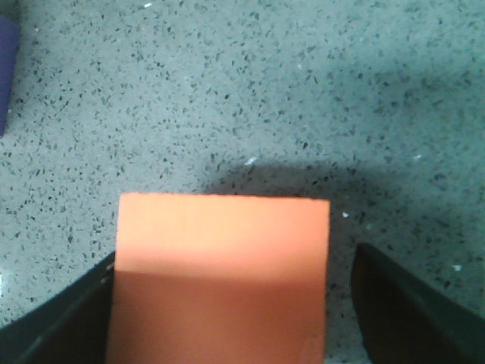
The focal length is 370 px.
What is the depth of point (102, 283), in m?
0.092
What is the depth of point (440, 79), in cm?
15.5
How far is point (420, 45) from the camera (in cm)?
15.8
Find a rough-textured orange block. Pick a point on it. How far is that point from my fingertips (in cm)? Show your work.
Where the fingertips would meet: pixel (249, 275), depth ≈ 11.7 cm
Rough-textured orange block: pixel (220, 274), depth ≈ 9.9 cm
Forward = object depth − fingertip depth = 9.9 − 11.7 = -1.8 cm
Right of the fingertips ≈ -0.8 cm
Down from the fingertips ≈ -0.5 cm
Total distance = √(forward² + right² + down²) = √((-1.8)² + (-0.8)² + (-0.5)²) = 2.0 cm
